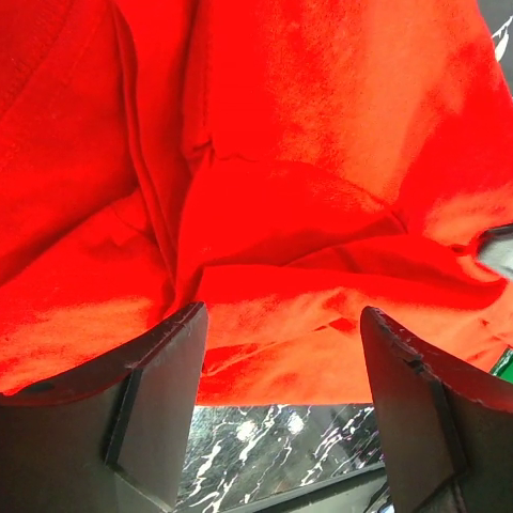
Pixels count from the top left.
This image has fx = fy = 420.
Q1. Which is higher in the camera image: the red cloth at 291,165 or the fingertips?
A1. The red cloth at 291,165.

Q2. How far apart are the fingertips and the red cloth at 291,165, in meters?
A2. Roughly 0.055m.

